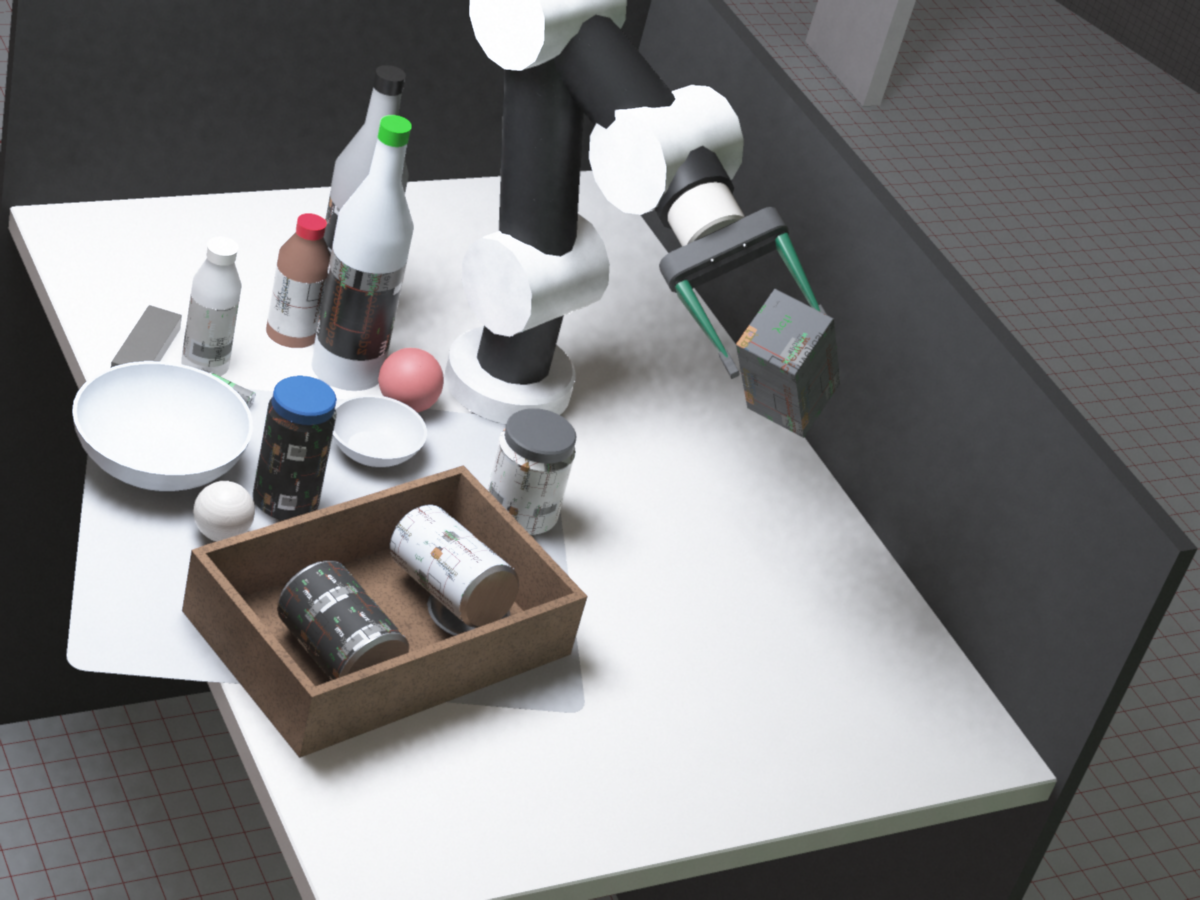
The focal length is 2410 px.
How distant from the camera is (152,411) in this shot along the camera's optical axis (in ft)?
7.759

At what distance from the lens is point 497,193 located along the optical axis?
2.833 meters

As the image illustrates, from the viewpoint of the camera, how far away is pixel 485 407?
97.69 inches

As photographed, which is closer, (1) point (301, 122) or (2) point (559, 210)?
(2) point (559, 210)

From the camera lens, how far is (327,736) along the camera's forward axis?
2077 mm

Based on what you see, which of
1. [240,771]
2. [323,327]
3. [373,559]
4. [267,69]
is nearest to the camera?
[373,559]

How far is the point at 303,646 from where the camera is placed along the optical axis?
7.028ft

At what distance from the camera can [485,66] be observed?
274.6cm

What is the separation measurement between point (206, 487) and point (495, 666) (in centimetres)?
32.4

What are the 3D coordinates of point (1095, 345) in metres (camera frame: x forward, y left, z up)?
(4.406, -0.906, 0.191)

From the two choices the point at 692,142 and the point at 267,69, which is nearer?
the point at 692,142

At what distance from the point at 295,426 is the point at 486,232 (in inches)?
23.67

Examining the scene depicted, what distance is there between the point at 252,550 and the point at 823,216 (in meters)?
0.726

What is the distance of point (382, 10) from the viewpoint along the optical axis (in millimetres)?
2635

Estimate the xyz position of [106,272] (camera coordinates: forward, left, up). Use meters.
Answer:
(2.545, 0.521, 0.187)

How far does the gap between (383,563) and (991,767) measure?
603 millimetres

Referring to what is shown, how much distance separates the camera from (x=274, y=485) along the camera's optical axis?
2.272 meters
